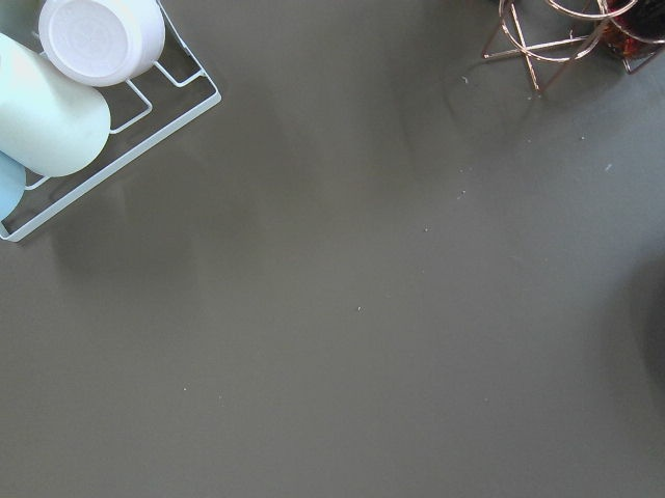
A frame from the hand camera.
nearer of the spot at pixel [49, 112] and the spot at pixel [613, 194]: spot at pixel [49, 112]
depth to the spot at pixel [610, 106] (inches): 17.3
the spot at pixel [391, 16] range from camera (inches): 17.9
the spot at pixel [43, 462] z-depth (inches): 15.8
